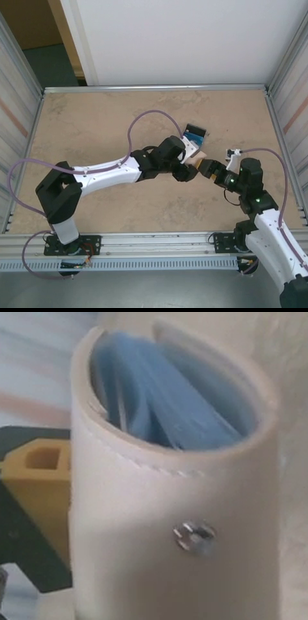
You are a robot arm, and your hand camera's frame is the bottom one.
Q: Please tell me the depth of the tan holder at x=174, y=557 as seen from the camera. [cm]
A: 8.7
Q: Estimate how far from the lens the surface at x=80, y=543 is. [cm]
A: 10.0
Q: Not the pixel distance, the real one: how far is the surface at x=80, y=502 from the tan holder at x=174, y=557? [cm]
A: 1.9
